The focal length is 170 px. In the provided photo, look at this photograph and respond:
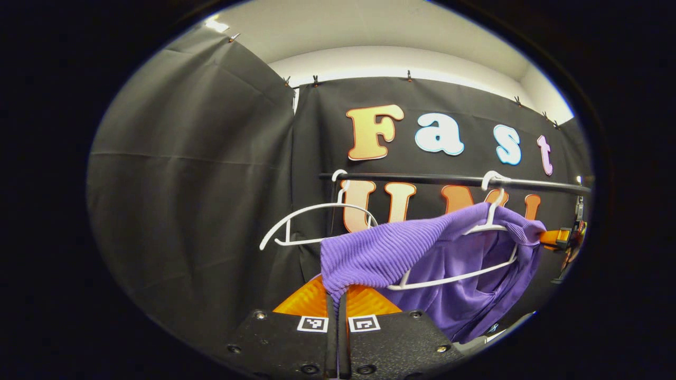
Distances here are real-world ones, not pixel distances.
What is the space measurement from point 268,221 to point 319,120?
670 millimetres

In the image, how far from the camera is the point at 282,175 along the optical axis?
2.622 ft

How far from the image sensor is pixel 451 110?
0.613 metres

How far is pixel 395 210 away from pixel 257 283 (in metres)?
0.699

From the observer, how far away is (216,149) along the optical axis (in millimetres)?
427

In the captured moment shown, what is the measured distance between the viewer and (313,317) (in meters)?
0.064

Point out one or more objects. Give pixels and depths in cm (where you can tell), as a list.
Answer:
- clothes rail (454, 180): 23.1 cm
- purple garment (422, 253)
- empty white hanger (311, 224)

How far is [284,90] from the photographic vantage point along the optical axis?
0.855 metres

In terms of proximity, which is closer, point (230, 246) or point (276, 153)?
point (230, 246)

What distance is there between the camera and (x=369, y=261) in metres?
0.115

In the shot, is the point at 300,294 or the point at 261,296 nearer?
the point at 300,294

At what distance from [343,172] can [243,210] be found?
406 millimetres

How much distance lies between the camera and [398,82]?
0.727m

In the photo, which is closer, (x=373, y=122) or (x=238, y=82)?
(x=238, y=82)

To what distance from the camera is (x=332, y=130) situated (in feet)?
2.667

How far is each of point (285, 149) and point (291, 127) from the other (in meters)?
0.182

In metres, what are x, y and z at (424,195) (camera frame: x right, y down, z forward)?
(0.367, 0.013, 0.639)

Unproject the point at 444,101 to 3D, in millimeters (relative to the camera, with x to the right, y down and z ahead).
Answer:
(573, -552, 627)
